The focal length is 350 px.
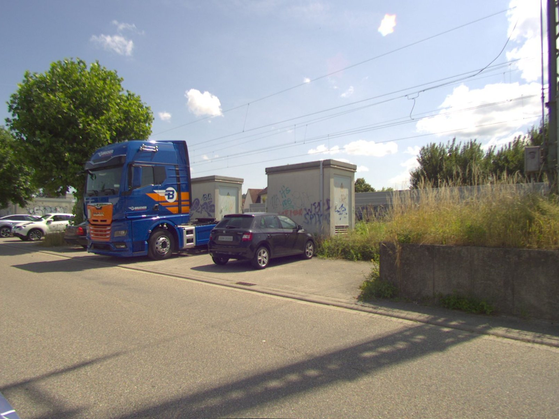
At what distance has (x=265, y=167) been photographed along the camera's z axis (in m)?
14.3

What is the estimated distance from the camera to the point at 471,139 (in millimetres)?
28835

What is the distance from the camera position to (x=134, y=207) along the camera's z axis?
10.1 meters

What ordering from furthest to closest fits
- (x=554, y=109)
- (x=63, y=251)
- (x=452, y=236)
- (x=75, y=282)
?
(x=75, y=282)
(x=63, y=251)
(x=554, y=109)
(x=452, y=236)

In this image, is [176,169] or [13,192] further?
[13,192]

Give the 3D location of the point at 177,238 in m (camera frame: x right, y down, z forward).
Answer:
(-3.41, 0.93, 11.42)

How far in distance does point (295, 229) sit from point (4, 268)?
8.33 m

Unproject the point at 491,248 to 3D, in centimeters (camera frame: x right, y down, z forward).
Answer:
(294, 52, 507)

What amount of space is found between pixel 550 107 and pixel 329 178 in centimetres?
655

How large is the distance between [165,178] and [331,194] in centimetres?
568

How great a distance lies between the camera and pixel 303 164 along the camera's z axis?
13.1 metres

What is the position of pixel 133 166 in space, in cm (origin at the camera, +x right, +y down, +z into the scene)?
(-430, -123, 999)

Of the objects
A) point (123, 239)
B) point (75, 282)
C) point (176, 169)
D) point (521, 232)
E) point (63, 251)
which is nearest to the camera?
point (521, 232)

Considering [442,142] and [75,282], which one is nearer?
[75,282]

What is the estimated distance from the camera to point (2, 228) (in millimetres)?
21949

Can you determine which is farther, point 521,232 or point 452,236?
point 452,236

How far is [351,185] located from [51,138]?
12780mm

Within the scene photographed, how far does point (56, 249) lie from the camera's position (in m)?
14.0

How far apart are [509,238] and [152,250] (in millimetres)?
9028

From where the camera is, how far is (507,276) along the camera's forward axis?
4.91m

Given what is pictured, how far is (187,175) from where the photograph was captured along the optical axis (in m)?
11.6

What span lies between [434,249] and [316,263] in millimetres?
4686

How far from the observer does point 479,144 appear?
3150 cm
